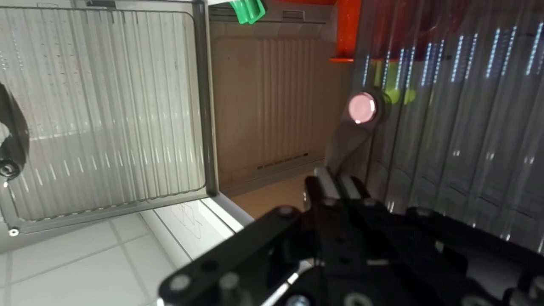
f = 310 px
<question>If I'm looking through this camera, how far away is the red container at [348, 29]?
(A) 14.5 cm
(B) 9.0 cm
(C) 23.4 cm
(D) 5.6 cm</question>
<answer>(C)</answer>
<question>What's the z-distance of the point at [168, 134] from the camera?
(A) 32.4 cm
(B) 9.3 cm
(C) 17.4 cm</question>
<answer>(A)</answer>
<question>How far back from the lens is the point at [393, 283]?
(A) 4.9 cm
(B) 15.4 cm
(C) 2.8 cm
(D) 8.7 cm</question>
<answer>(D)</answer>
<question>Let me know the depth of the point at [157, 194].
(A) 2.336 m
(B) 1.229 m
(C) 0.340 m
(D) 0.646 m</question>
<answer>(C)</answer>
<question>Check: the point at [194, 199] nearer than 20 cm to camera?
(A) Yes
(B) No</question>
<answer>(B)</answer>
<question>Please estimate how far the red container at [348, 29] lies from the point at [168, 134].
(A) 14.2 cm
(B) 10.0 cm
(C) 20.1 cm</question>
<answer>(C)</answer>
